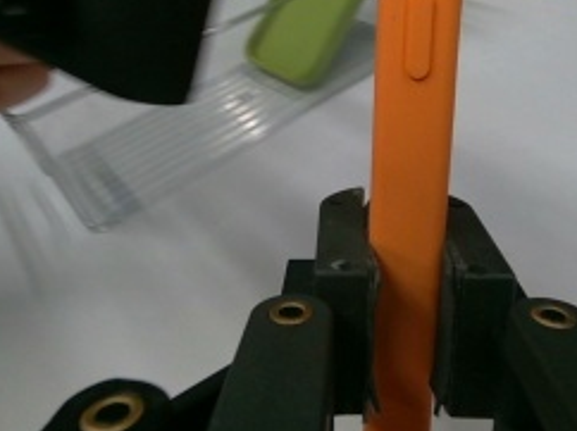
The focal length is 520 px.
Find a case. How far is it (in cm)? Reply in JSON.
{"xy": [411, 132], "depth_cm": 7.4}
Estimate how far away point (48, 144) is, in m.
0.336
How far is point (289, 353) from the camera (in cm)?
6.0
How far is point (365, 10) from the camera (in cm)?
40.1
